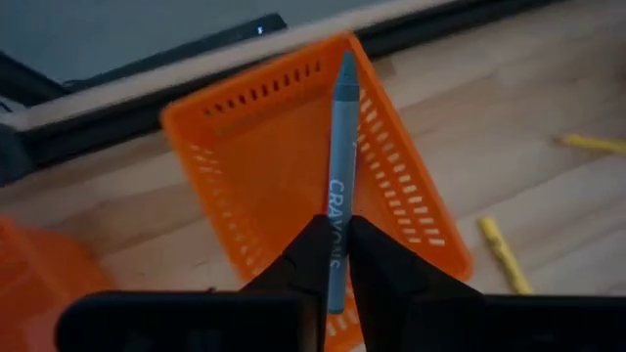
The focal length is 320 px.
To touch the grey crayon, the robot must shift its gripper 2 millimetres to the left, 26 millimetres up and 7 millimetres back.
